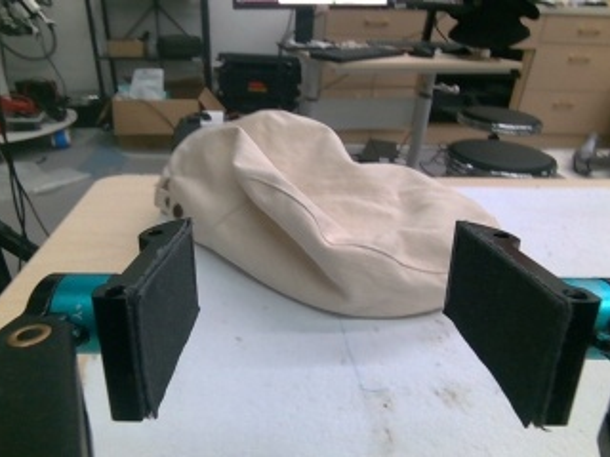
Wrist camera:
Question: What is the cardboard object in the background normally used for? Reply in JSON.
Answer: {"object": "cardboard box", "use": "storing or shipping things"}

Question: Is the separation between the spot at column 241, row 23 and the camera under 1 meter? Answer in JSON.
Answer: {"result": false}

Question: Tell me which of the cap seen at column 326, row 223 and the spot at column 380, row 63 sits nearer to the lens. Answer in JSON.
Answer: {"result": "cap seen at column 326, row 223"}

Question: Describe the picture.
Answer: A beige fabric item, which looks like a flat cap, lies on a white-topped table between two black gripper pads, with a cluttered workspace behind it.

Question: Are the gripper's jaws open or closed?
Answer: Open

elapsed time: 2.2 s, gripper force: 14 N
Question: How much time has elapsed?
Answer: The elapsed time is 2.2 s.

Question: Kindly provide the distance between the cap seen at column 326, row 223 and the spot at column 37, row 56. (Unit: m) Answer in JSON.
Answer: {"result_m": 3.23}

